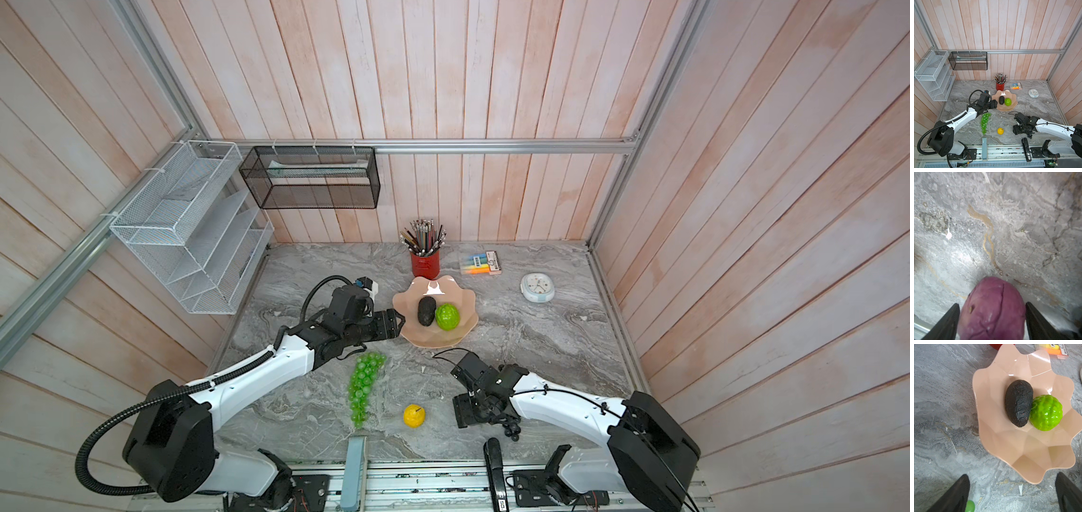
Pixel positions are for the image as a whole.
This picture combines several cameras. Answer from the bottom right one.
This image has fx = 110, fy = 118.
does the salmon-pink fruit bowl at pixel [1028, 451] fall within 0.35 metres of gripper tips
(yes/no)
Yes

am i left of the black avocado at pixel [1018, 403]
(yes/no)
Yes

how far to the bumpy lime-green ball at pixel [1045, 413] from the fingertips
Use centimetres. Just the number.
15.8

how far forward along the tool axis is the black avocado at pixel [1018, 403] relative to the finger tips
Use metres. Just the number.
0.138

